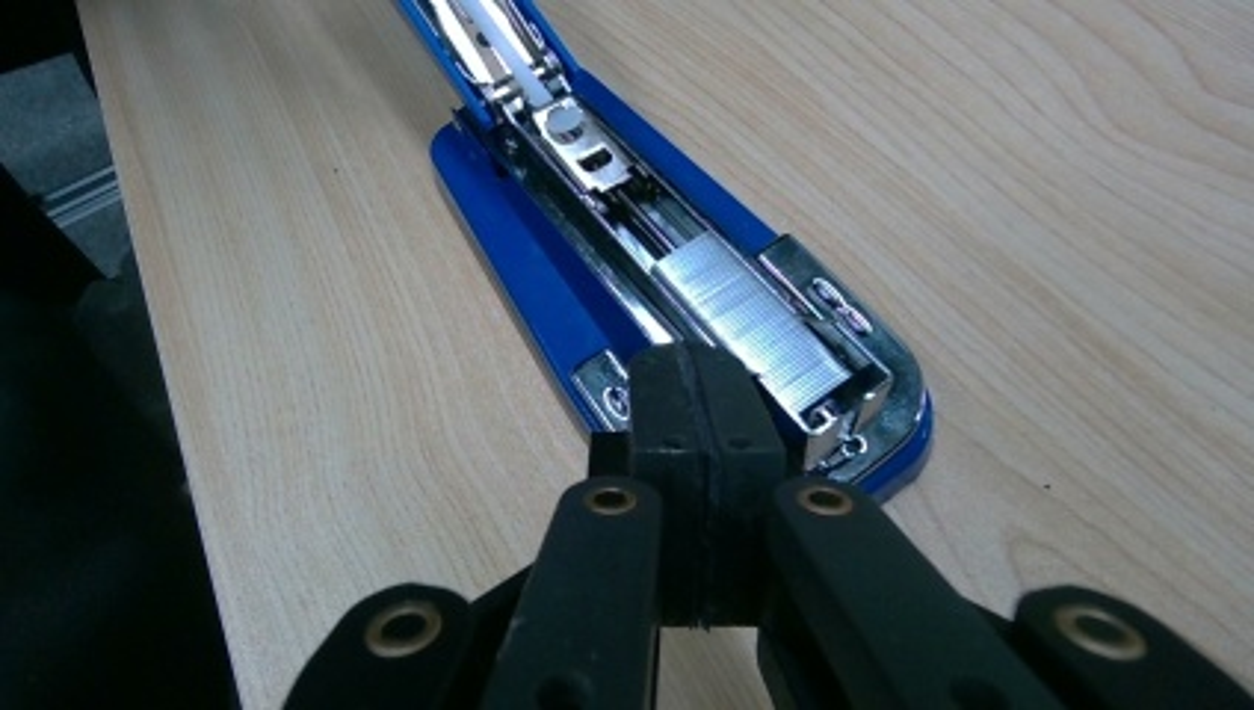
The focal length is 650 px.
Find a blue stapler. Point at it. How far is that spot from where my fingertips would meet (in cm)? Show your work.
Where the fingertips would meet: at (676, 392), depth ≈ 11.2 cm
Blue stapler: at (637, 261), depth ≈ 11.5 cm
Ahead = object depth − fingertip depth = 11.5 − 11.2 = 0.3 cm
Right of the fingertips ≈ -0.7 cm
Down from the fingertips ≈ -2.3 cm
Total distance = √(ahead² + right² + down²) = √(0.3² + (-0.7)² + (-2.3)²) = 2.4 cm
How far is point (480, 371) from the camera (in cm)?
14.3
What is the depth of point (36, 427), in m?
0.179
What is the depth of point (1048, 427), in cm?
12.1
